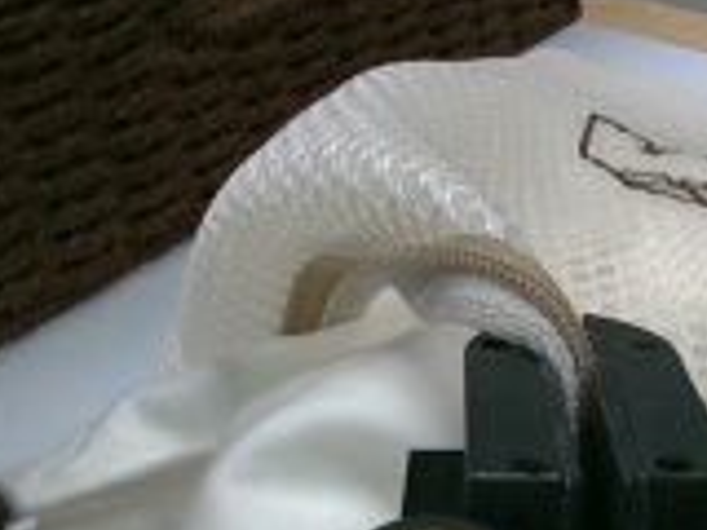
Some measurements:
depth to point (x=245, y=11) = 33.7 cm.
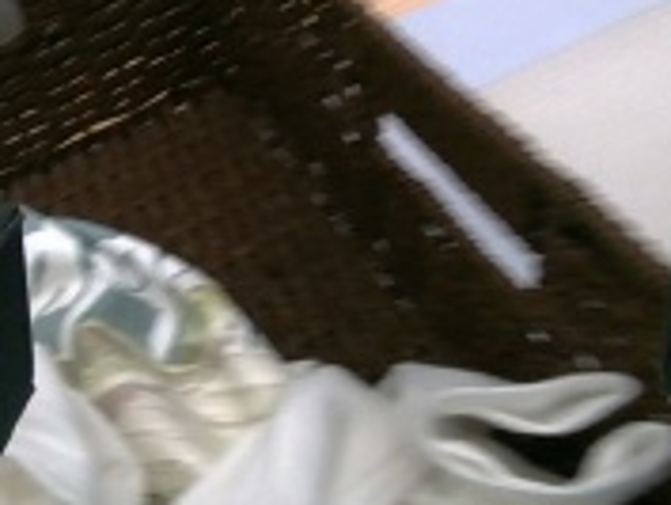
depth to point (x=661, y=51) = 39.7 cm.
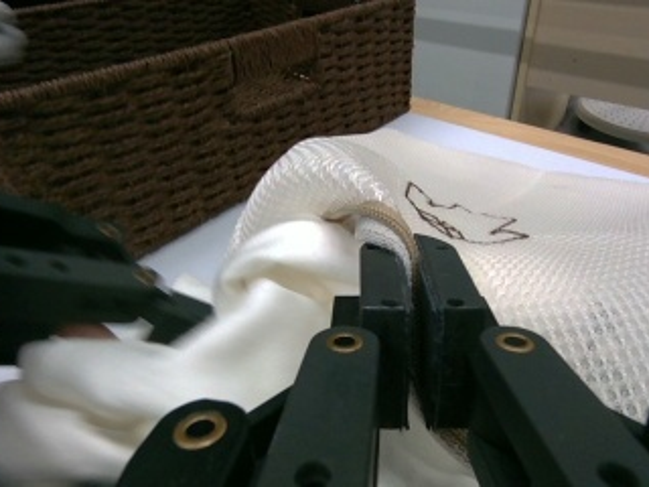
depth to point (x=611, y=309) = 12.2 cm.
